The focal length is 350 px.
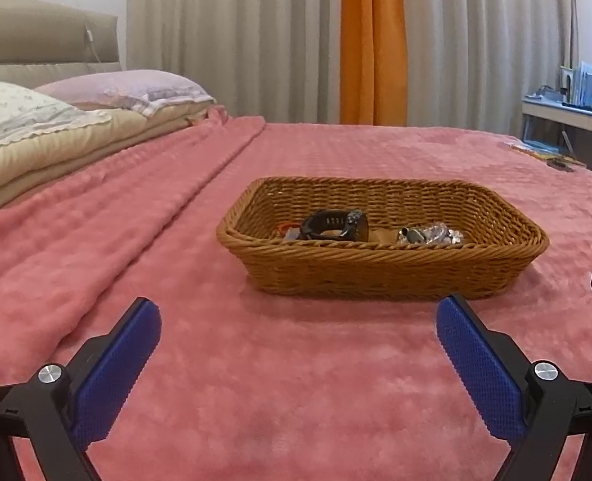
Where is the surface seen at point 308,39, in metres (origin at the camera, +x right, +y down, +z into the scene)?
(0.072, -1.158, 1.762)

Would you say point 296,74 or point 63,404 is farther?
point 296,74

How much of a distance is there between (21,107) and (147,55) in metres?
1.801

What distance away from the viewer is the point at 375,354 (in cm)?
22.7

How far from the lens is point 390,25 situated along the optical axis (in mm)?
1723

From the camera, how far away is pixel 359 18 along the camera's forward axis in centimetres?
171.0

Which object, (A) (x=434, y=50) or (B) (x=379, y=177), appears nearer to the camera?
(B) (x=379, y=177)

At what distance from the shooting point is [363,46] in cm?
176.8

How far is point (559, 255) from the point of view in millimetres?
329

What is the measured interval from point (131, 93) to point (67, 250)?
0.618 metres

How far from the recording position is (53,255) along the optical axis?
0.313 metres

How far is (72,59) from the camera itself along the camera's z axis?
109.8 centimetres

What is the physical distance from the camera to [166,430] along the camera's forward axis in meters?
0.164

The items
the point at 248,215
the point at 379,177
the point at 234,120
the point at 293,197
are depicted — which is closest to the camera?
the point at 248,215

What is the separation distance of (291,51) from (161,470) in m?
2.070

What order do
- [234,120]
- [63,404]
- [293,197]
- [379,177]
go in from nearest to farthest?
[63,404]
[293,197]
[379,177]
[234,120]

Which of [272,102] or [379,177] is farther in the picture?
[272,102]

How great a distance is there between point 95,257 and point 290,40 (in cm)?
188.9

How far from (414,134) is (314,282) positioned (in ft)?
3.643

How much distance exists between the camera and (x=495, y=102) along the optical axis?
185.7 centimetres

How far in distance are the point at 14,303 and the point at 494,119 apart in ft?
7.966

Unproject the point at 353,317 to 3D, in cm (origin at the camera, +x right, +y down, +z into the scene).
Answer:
(4.5, 6.1, 26.7)

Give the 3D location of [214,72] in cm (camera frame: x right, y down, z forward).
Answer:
(-50.4, -100.9, 189.0)
